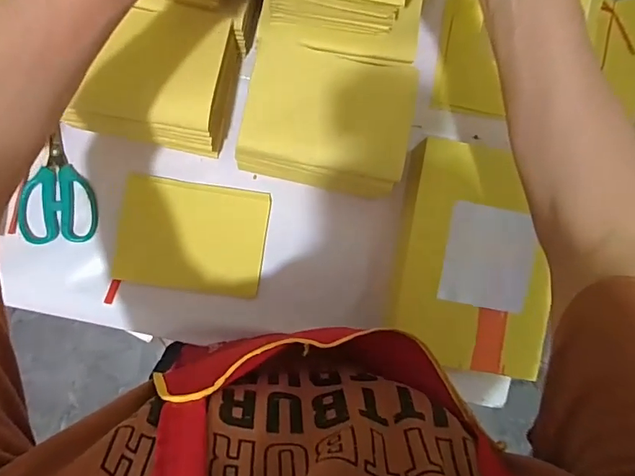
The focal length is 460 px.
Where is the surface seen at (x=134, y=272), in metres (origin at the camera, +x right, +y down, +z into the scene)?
(-0.205, 0.038, 0.499)

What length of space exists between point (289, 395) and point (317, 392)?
0.02 meters

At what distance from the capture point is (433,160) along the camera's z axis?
19.48 inches

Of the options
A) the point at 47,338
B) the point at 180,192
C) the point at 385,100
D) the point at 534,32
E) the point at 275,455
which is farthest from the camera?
the point at 47,338

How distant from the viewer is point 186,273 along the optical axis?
19.89 inches

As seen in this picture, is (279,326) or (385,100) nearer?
(385,100)

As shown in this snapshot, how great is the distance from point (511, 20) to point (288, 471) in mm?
300

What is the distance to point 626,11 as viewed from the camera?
4.178 ft

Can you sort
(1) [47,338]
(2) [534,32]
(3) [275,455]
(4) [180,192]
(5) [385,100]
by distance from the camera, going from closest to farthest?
(3) [275,455] → (2) [534,32] → (5) [385,100] → (4) [180,192] → (1) [47,338]

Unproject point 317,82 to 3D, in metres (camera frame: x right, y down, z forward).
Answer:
(-0.001, -0.154, 0.458)

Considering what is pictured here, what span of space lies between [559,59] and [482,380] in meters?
0.38

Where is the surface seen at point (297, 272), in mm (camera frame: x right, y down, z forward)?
(-23, 38, 515)

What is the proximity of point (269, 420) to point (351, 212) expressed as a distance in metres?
0.29

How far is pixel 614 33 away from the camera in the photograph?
4.238ft

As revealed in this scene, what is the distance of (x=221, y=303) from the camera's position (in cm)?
51.2

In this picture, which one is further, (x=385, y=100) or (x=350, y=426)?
(x=385, y=100)

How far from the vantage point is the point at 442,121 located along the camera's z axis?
0.56 m

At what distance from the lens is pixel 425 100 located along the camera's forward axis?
55.5 cm

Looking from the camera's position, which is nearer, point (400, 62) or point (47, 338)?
point (400, 62)

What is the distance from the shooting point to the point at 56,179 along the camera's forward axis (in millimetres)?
492

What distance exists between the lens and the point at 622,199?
0.29 metres

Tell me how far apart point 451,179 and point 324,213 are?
137mm

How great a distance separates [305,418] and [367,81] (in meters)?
0.32
